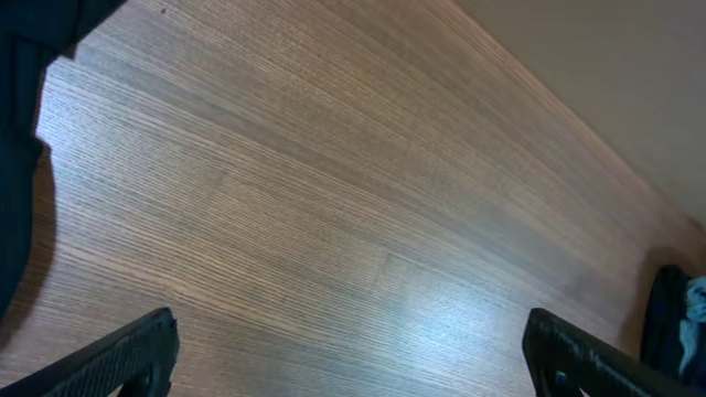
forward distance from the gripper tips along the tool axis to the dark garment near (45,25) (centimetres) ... 17.8
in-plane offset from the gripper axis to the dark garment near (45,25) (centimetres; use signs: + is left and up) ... +19.4, +7.2
